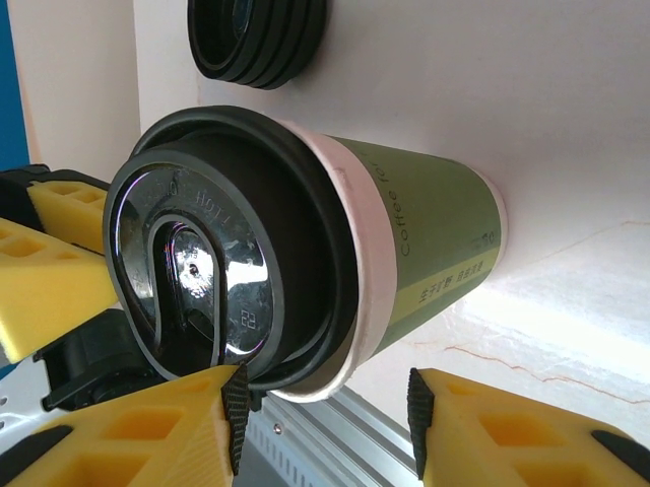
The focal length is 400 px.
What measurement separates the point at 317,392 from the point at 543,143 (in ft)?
0.433

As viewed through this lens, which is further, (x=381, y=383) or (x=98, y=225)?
(x=381, y=383)

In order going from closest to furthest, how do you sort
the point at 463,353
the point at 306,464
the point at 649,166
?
the point at 649,166
the point at 463,353
the point at 306,464

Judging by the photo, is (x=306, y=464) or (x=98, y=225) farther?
(x=306, y=464)

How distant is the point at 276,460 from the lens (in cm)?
37.2

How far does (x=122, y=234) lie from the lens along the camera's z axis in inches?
4.70

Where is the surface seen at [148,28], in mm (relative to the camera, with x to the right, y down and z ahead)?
(-212, -261, 480)

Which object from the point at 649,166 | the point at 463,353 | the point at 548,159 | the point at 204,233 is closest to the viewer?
the point at 204,233

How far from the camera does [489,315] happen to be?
188 millimetres

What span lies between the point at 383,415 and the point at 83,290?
0.196 m

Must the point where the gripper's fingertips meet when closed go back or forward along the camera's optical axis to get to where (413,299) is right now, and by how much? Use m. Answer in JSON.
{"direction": "forward", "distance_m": 0.020}

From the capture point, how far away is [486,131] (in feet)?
0.582

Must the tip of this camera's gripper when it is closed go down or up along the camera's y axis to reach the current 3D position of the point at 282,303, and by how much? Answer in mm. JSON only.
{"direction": "up", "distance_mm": 21}

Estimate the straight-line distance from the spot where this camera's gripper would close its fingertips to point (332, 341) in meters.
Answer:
0.010

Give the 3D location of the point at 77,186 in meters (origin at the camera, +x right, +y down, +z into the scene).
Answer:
(-0.104, -0.024, 0.168)

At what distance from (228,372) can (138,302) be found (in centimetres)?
5.6

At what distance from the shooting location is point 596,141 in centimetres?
14.6

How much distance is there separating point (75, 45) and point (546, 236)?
0.643m

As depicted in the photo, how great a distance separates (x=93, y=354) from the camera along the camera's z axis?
0.331 meters

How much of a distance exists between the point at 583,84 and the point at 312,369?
0.467 feet

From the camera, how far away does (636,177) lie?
0.454ft

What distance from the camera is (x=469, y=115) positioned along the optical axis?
182mm

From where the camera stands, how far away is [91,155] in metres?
0.591

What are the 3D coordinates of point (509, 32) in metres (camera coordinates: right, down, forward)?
(0.077, -0.088, 0.164)

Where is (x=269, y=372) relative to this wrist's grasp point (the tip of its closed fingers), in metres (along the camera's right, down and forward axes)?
(-0.016, 0.002, 0.015)

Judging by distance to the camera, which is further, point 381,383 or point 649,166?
point 381,383

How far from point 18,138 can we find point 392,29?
550 millimetres
